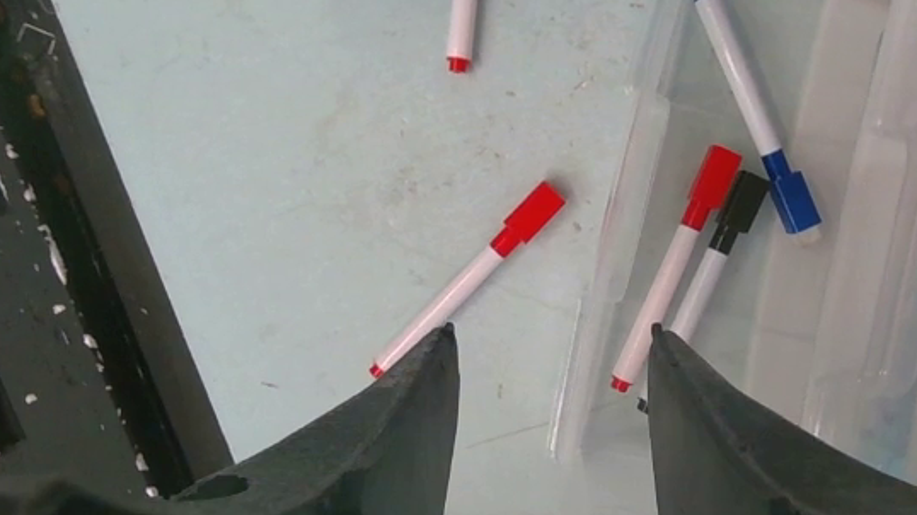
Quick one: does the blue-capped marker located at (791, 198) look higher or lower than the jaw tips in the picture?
Higher.

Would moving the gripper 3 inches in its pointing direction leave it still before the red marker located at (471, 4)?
Yes.

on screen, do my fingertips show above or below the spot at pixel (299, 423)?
Above.

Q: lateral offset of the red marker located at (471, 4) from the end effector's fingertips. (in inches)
1.3 inches to the left.

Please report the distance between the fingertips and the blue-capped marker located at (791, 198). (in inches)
6.9 inches.

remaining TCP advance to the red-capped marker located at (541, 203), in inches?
4.8 inches.

